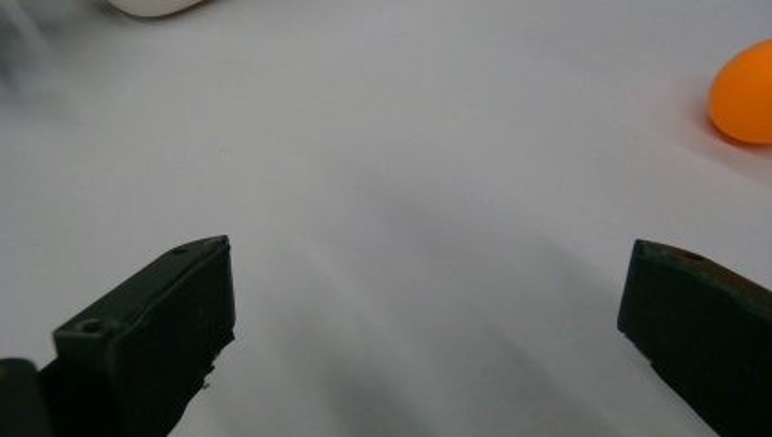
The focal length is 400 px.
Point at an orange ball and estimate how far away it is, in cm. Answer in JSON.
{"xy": [741, 90], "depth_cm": 15.2}
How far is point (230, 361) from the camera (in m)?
0.127
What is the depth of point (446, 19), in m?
0.236
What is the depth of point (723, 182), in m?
0.151
